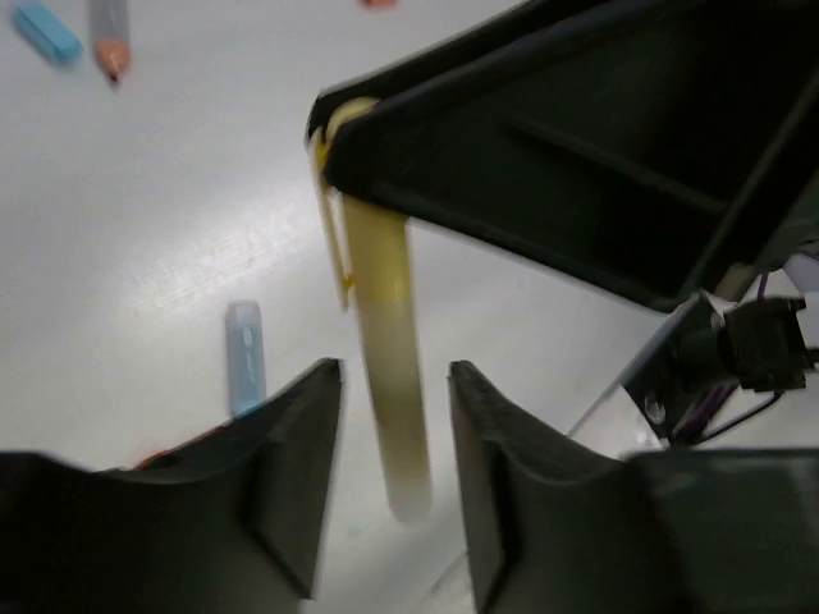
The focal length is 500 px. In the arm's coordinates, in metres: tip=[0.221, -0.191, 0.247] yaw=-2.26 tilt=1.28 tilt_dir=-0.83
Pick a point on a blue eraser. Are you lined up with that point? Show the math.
Blue eraser: at (35, 22)
Where the gripper would land if lowered straight down: (393, 368)
Error right in the picture ~ -0.186 m
Error up in the picture ~ 0.276 m
Picture right, in the arm's axes = (cos(yaw), sin(yaw)) = (cos(-2.26), sin(-2.26)) = (-0.636, -0.772)
Picture up, in the arm's axes = (-sin(yaw), cos(yaw)) = (0.772, -0.636)
Move = error right * picture right + error up * picture up = -0.186 * (-0.636, -0.772) + 0.276 * (0.772, -0.636) = (0.331, -0.032) m
Target = tip + move = (0.221, -0.191) + (0.331, -0.032) = (0.552, -0.223) m
Length of the move = sqrt(0.331**2 + (-0.032)**2) = 0.333 m
Lined up (within 0.02 m)? 0.333 >= 0.02, so no
